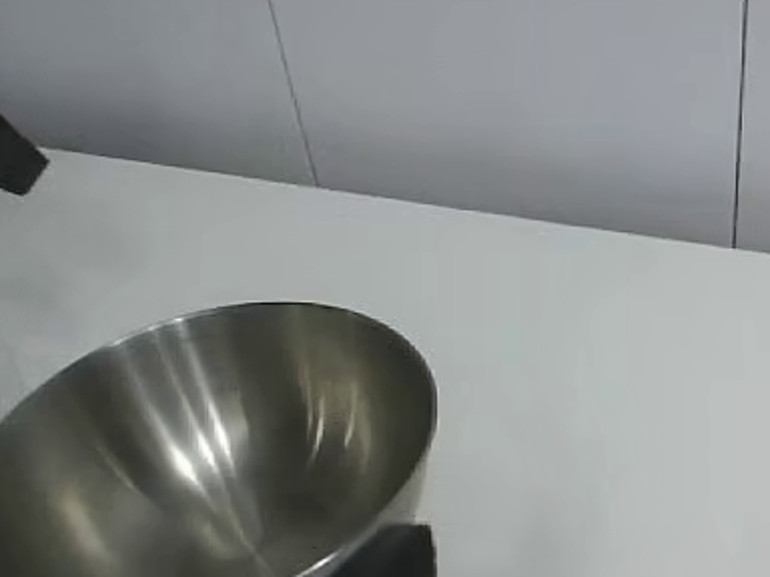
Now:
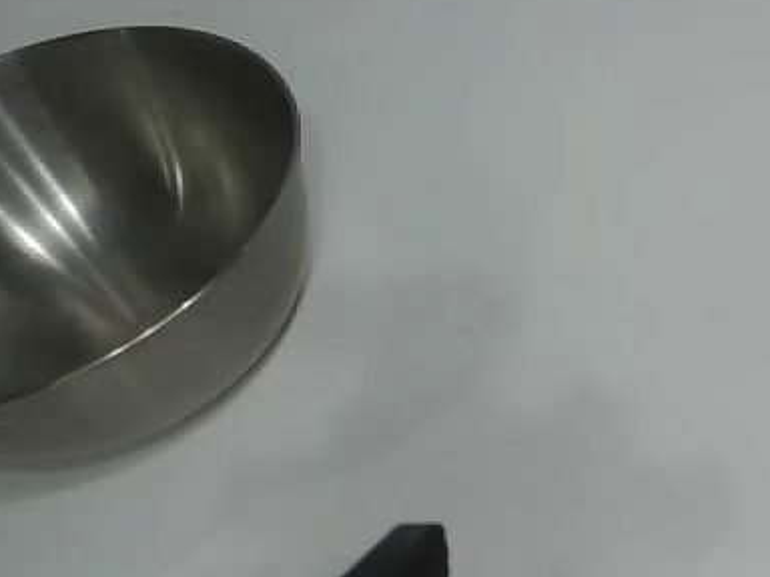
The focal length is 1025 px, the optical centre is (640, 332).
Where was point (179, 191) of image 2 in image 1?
[317, 437]
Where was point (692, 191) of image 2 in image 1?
[744, 493]
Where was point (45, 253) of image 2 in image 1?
[192, 475]
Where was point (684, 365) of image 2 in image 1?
out of view
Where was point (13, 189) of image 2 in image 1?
[182, 417]
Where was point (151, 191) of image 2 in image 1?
[290, 433]
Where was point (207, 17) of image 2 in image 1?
[350, 283]
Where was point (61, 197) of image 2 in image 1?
[217, 429]
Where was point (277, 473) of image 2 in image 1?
out of view
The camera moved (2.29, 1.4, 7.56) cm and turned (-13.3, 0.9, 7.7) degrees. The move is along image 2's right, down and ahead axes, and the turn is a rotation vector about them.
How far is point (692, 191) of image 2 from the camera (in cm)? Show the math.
In image 1: (744, 493)
Lens distortion: small
Corrected for the turn = (744, 493) rotated by (13.3, -0.9, -7.7) degrees = (731, 240)
Disparity in y = 240 - 191 = 49 px
Pixels from centre = 240 - 332 = -92 px
Depth = (focal length · move down - pixels from centre · move ahead) / disparity = (1025 · 1.4 - (-92) · 7.56) / 49 = (1435 - (-695.52)) / 49 = 2130.52 / 49 = 43.5 cm
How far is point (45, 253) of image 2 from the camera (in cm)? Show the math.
In image 1: (192, 475)
Lens distortion: small
Corrected for the turn = (192, 475) rotated by (13.3, -0.9, -7.7) degrees = (185, 296)
Disparity in x = 185 - 45 = 140 px
Pixels from centre = 185 - 640 = -455 px
Depth = (focal length · move right - pixels from centre · move ahead) / disparity = (1025 · 2.29 - (-455) · 7.56) / 140 = (2347.25 - (-3439.8)) / 140 = 5787.05 / 140 = 41.3 cm
